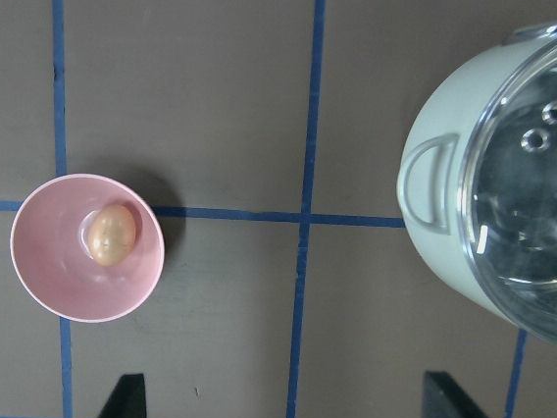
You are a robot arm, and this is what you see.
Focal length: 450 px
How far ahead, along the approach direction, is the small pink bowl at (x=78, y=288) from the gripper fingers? 10.7 inches
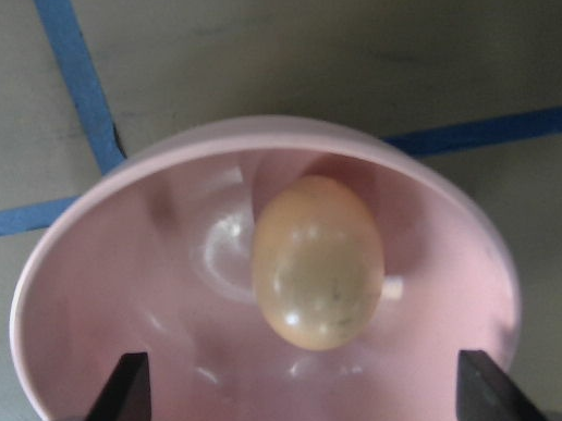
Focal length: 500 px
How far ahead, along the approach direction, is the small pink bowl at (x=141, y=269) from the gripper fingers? 0.4 inches
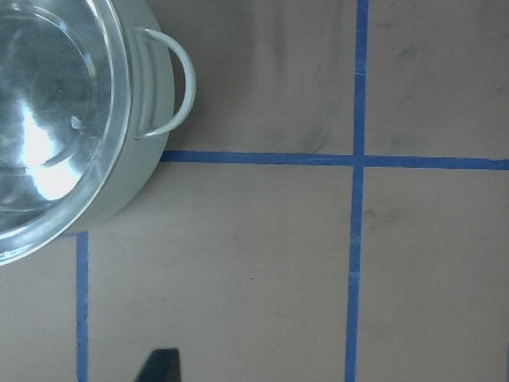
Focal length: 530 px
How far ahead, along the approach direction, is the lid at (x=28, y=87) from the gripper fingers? 10.7 inches
